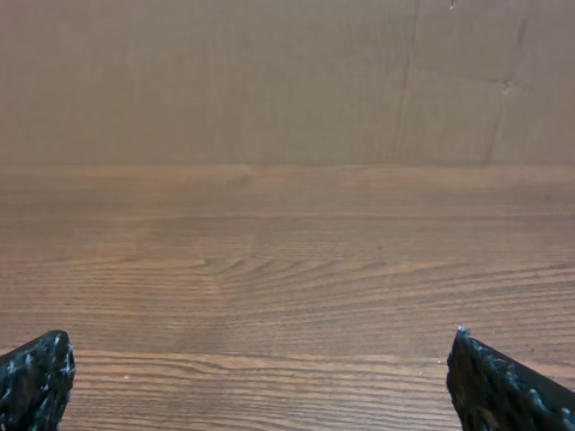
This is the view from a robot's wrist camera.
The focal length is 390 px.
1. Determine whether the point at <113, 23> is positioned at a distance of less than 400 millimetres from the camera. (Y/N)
N
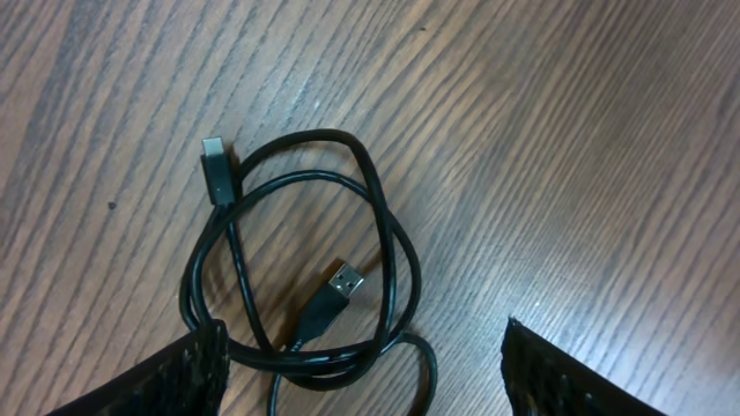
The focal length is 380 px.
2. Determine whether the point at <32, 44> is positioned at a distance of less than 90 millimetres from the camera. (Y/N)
N
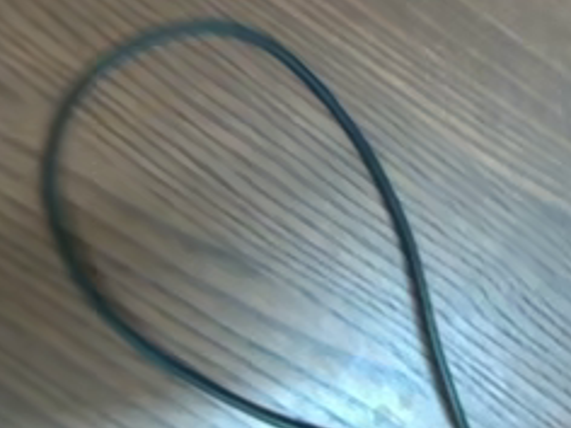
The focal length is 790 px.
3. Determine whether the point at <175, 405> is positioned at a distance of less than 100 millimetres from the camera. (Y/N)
N
